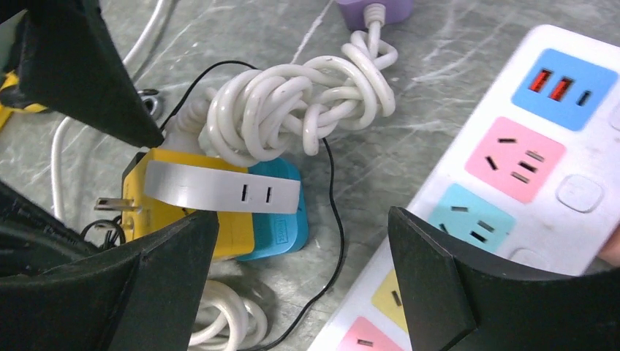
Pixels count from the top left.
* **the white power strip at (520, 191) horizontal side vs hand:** Right
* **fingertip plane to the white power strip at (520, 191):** 1 centimetre
